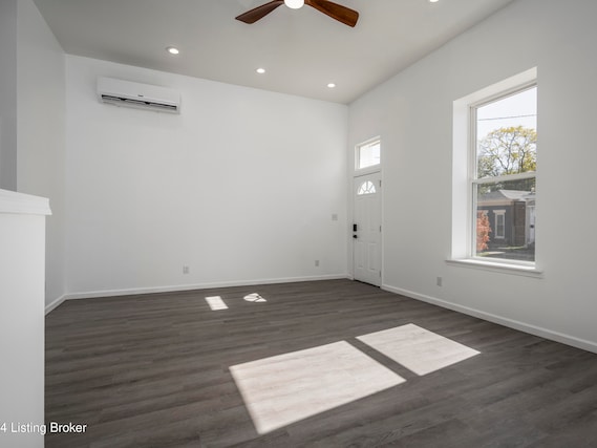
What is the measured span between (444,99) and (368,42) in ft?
4.00

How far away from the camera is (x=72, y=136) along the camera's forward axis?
434 cm

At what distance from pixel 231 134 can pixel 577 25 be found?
14.5ft

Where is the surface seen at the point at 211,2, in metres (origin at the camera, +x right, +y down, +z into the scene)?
(-0.93, -2.36, 3.23)

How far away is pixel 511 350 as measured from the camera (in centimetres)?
249

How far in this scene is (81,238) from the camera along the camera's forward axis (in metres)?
4.37

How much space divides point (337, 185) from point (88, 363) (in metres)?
4.74

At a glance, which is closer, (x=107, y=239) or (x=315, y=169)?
(x=107, y=239)

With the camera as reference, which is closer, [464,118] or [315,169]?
[464,118]

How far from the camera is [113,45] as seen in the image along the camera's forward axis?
405 cm

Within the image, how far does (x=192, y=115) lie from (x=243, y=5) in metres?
2.13

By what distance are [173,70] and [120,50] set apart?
2.43 feet

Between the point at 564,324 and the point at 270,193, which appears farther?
the point at 270,193

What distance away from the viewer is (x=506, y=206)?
11.1 feet

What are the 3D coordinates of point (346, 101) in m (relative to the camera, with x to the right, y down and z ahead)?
(0.95, -2.40, 5.86)

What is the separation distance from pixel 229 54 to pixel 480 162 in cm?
365

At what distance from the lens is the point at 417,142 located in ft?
14.1

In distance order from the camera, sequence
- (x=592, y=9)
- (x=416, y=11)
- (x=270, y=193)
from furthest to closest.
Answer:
(x=270, y=193)
(x=416, y=11)
(x=592, y=9)

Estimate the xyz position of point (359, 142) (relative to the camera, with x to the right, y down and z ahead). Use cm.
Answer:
(115, -154, 565)

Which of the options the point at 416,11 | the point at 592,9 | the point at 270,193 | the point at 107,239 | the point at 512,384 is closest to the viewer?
the point at 512,384

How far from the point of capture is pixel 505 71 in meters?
3.17

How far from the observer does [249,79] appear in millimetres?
4970

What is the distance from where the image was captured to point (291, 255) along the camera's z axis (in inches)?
220
